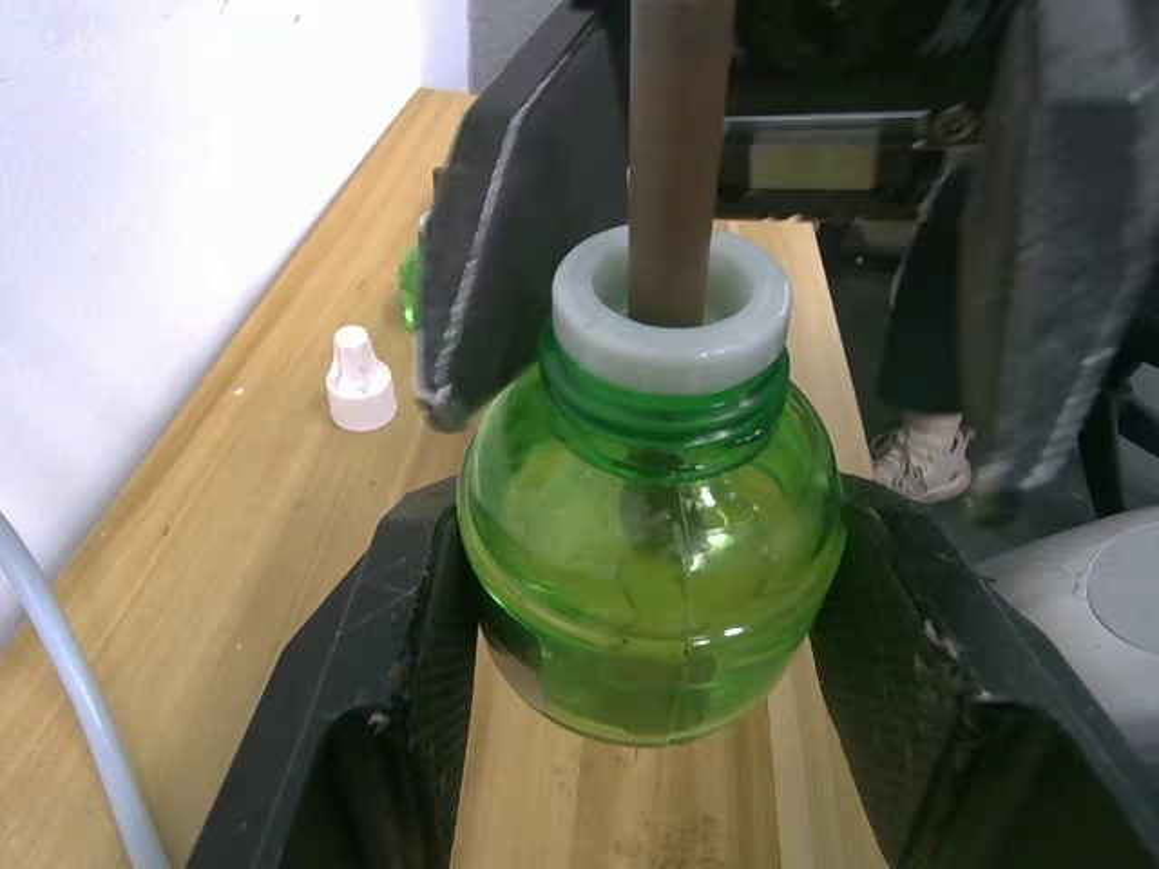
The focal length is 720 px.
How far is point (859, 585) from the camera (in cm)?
7.5
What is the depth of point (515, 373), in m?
0.080
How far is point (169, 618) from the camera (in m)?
0.225
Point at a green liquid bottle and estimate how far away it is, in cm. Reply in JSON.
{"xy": [649, 545], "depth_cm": 6.8}
